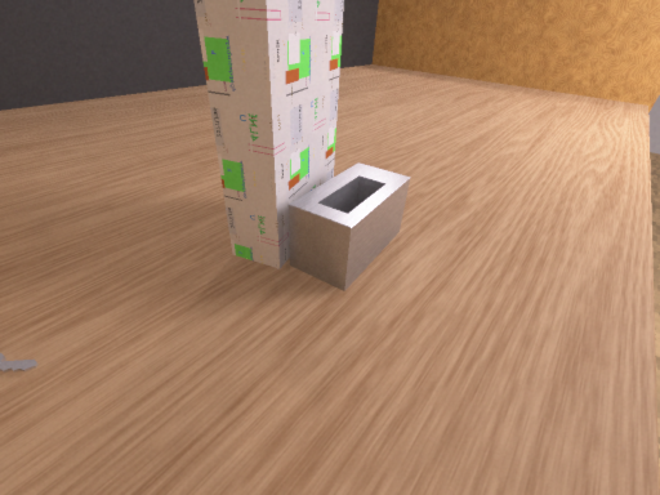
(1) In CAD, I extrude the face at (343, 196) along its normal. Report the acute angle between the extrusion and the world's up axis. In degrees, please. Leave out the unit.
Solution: 90
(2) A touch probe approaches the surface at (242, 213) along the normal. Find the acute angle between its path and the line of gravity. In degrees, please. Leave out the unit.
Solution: 90
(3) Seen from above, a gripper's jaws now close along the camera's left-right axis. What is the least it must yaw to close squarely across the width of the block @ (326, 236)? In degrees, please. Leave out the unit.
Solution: 31
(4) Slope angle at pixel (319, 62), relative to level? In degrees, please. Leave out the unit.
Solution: 90
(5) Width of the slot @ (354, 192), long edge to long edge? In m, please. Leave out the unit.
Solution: 0.03
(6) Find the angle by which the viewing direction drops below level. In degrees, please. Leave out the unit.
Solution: 36
